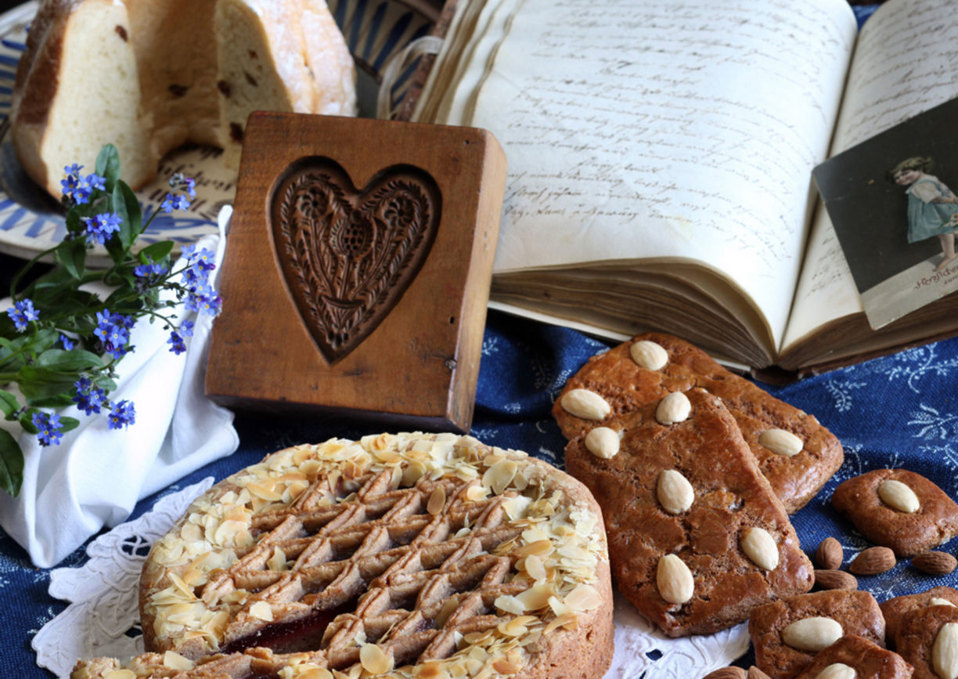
**Can you estimate how long the whole blanched almond seen at (812, 633) is? Roughly is fine.**
Around 2cm long.

**Let's figure out how wide the green leaf seen at (127, 214) is. Roughly is fine.**
The green leaf seen at (127, 214): about 1cm.

**Judging by the image, how wide do you think the wooden cookie mold is? Roughly is fine.**
Something like 13cm.

**What size is the brown baked crust seen at (736, 399) along its longest edge? Roughly is fine.**
Roughly 12cm at its longest.

**Range to the wooden cookie mold? Roughly is fine.**
I'd estimate 65cm.

